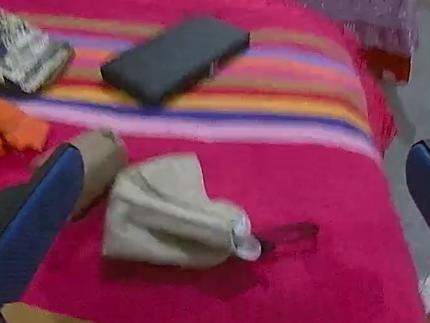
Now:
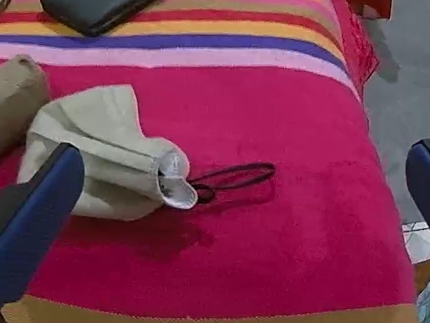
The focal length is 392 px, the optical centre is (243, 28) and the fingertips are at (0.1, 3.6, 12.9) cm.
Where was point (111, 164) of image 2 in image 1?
[186, 222]
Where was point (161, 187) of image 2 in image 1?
[234, 242]
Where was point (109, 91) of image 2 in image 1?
[177, 160]
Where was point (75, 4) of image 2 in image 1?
[135, 77]
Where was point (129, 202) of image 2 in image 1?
[199, 252]
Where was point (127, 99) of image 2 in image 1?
[194, 167]
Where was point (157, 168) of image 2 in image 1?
[231, 228]
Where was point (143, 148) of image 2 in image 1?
[212, 209]
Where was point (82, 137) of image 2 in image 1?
[158, 199]
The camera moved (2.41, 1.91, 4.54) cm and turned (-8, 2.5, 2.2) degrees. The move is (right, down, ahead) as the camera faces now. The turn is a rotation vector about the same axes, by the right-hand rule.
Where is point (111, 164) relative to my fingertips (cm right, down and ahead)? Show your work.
Same point in image 1: (186, 222)
Lens distortion: too large to triangulate
Estimated depth ≈ 15.4 cm
Right of the camera ≈ -5.6 cm
Down from the camera ≈ 5.8 cm
From the fingertips = (right, down, depth) − fingertips = (-5.6, 5.8, 15.4) − (0.1, 3.6, 12.9) = (-5.7, 2.2, 2.5) cm
Is that point where the fingertips would close? no
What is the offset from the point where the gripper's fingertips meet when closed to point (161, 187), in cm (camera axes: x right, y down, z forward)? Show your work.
Same point in image 1: (234, 242)
Lens distortion: too large to triangulate
Estimated depth ≈ 15.1 cm
Right of the camera ≈ -3.4 cm
Down from the camera ≈ 6.6 cm
From the fingertips = (right, down, depth) − fingertips = (-3.4, 6.6, 15.1) − (0.1, 3.6, 12.9) = (-3.5, 3.0, 2.2) cm
Is that point where the fingertips would close? no
